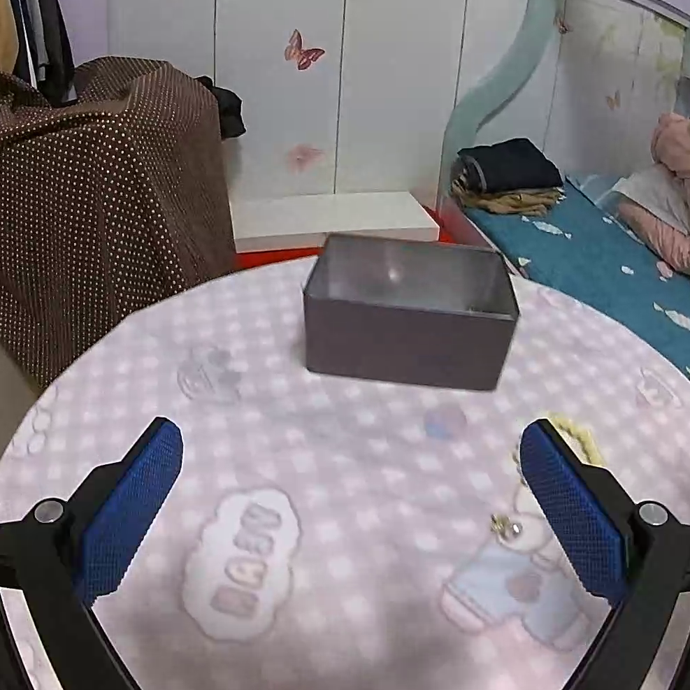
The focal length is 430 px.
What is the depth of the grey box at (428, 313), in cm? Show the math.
Actual size: about 13.8 cm
Edge pixels: (304, 301), (516, 323)
Apparent size = sqrt((516 - 304)^2 + (323 - 301)^2) = 213 px
Distance = focal length * actual size / apparent size = 430 * 13.8 / 213 = 27.9 cm
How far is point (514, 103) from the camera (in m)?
1.343
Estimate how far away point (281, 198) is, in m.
1.408
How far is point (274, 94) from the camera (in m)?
1.234
